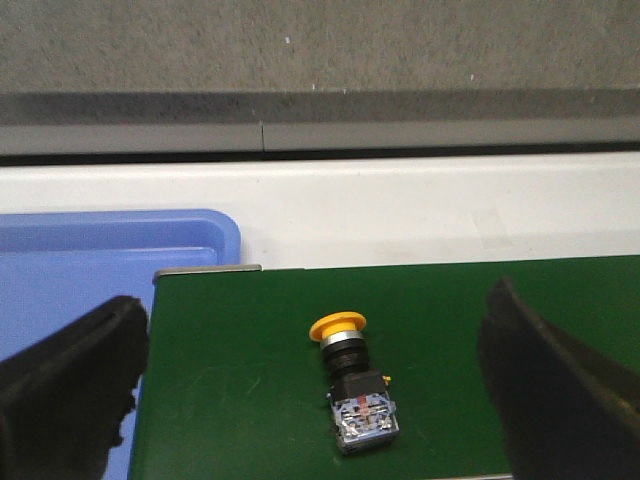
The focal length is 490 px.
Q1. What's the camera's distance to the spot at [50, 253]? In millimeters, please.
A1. 439 millimeters

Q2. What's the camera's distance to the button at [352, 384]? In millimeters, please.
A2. 287 millimeters

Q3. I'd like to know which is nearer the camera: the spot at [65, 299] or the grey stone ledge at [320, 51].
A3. the spot at [65, 299]

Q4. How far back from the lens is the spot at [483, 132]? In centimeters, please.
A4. 51.8 centimeters

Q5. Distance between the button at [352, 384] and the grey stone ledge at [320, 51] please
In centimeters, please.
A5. 34.8 centimeters

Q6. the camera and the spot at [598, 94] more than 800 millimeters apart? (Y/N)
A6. N

